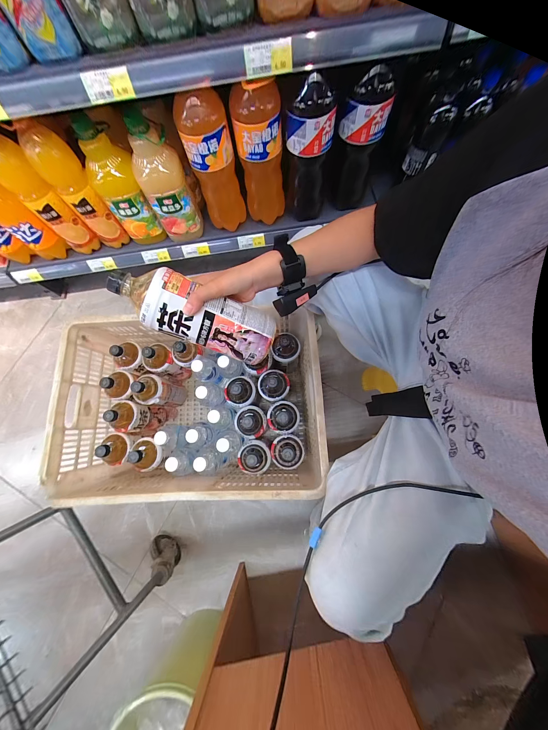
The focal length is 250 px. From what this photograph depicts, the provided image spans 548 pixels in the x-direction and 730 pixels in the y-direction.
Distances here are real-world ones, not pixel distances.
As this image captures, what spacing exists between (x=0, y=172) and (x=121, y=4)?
44.9cm

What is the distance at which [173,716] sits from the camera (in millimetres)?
491

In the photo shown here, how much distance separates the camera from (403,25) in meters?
0.411

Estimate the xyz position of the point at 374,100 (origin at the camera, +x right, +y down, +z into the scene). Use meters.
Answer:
(0.199, -0.525, 0.486)

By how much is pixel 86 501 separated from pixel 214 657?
0.376m

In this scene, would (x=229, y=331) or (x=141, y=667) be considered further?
(x=141, y=667)

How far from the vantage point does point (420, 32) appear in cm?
41.8

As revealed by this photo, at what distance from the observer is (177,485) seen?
20.80 inches

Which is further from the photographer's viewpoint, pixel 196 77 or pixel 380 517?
pixel 196 77

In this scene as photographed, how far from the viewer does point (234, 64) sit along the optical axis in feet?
1.373

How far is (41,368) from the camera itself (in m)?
0.904

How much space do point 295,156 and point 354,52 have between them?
0.178m

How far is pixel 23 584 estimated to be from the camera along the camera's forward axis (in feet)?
2.507

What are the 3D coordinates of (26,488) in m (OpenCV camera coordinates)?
(-0.839, 0.418, 0.831)

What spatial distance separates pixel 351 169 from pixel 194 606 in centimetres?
126.9

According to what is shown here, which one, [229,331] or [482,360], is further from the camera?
[229,331]

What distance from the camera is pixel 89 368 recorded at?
2.156 ft

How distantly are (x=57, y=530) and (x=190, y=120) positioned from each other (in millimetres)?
1235

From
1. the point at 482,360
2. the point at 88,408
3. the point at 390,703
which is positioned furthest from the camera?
the point at 88,408

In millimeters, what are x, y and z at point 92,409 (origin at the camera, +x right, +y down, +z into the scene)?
(-480, 117, 649)

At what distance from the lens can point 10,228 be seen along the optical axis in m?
0.678

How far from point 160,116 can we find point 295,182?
0.337m

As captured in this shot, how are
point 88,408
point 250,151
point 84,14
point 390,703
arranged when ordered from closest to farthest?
point 390,703 → point 84,14 → point 250,151 → point 88,408
